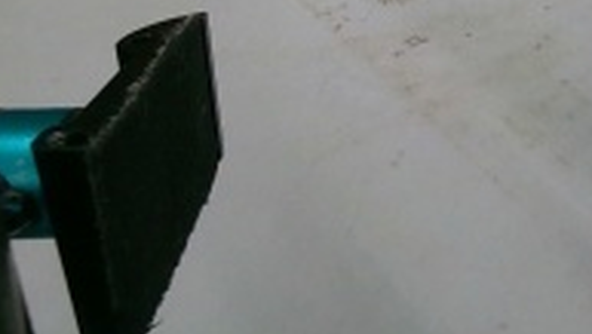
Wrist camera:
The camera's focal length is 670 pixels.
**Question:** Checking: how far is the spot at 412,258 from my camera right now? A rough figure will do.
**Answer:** Depth: 187 mm.

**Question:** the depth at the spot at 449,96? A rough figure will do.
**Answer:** The depth is 226 mm.

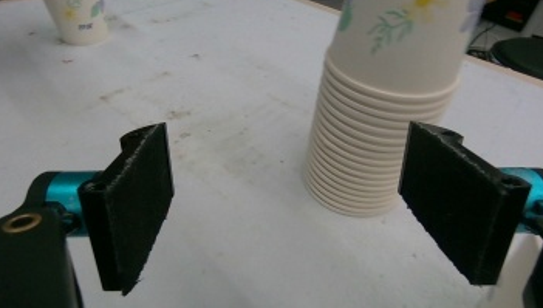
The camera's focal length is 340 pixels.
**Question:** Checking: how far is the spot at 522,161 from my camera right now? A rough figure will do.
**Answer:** Depth: 283 mm.

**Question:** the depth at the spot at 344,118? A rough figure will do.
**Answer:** The depth is 185 mm.

